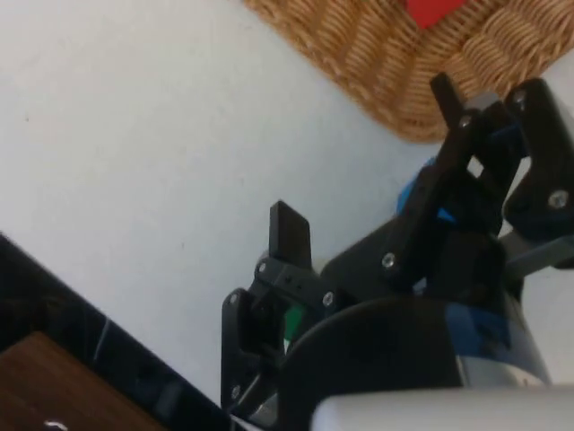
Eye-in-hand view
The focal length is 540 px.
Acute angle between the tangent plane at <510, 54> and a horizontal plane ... 64°
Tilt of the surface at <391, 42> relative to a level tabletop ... 56°
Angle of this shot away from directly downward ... 40°
